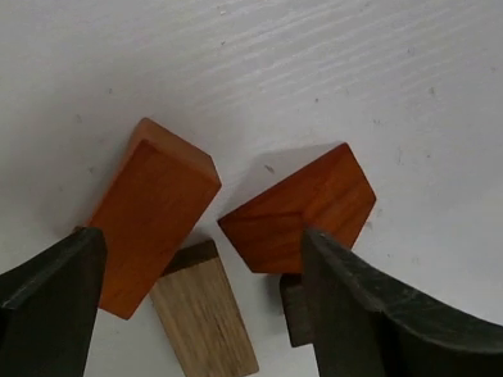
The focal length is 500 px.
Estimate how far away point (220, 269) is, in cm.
19.0
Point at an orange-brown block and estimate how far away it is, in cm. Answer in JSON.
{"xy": [327, 195], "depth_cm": 17.9}
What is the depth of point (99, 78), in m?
0.173
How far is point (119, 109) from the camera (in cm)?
17.7
